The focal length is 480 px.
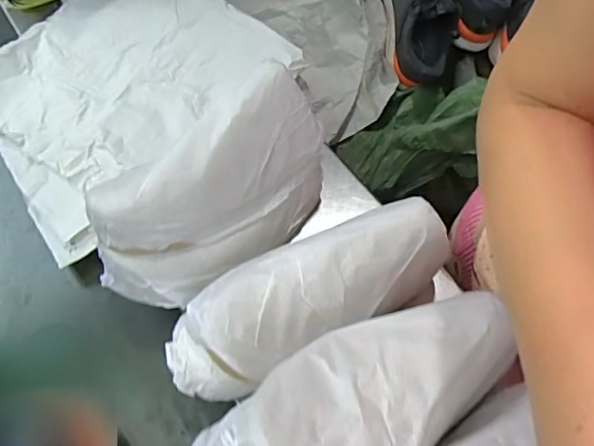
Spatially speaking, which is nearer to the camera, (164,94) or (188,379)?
(188,379)

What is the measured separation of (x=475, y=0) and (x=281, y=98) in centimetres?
56.9

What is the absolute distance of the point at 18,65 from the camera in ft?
2.083

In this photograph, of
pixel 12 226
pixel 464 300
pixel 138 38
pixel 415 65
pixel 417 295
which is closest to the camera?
pixel 464 300

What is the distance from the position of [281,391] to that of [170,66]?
0.473 metres

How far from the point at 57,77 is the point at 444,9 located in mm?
607

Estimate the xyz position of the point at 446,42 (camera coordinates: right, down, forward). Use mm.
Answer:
(258, -310, 834)

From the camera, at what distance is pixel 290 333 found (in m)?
0.390

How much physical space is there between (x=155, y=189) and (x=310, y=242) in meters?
0.134

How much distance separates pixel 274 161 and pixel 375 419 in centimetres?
24.0

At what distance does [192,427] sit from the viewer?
0.438 m

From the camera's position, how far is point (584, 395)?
16.5cm

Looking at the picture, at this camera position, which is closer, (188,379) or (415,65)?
(188,379)

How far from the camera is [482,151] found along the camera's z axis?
0.828ft

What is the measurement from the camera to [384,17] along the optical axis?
921 millimetres

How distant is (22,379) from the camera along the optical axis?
1.964 ft

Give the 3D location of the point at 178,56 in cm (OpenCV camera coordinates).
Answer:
(-15.5, -21.7, 63.1)

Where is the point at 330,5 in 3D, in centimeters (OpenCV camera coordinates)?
(5.8, -37.9, 84.4)

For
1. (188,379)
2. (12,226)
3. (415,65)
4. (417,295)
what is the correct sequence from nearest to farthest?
(188,379) < (417,295) < (12,226) < (415,65)

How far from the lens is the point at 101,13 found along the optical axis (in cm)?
65.8

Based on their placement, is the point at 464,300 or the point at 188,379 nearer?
the point at 464,300

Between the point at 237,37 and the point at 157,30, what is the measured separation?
110 mm

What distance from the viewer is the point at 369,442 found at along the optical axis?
28.4 cm
